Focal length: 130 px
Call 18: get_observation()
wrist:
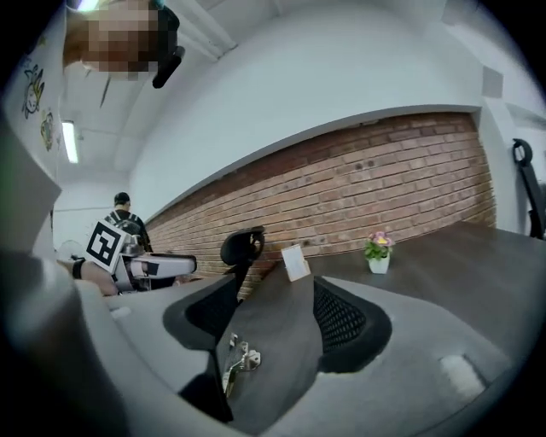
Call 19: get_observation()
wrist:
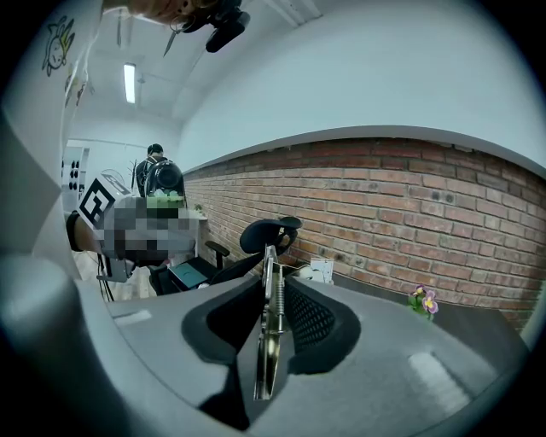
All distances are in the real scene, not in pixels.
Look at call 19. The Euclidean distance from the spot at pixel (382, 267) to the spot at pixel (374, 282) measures 3.1 in.
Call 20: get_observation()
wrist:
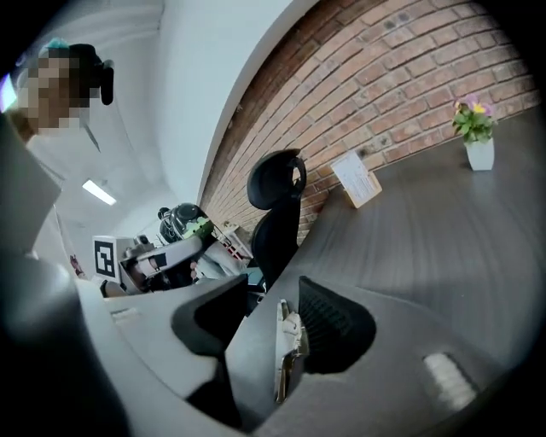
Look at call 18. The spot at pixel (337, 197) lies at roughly 25.4 in from the camera.
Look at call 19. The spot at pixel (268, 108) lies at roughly 27.3 in from the camera.
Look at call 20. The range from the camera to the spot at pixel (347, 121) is 15.7 in.
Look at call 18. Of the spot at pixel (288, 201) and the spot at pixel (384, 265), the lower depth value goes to the spot at pixel (384, 265).
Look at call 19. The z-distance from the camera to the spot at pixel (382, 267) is 17.5 in.
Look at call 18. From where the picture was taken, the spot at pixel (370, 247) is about 14.6 in away.
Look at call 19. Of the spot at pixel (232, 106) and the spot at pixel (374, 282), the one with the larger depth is the spot at pixel (232, 106).
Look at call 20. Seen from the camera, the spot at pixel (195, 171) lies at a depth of 47.0 in.
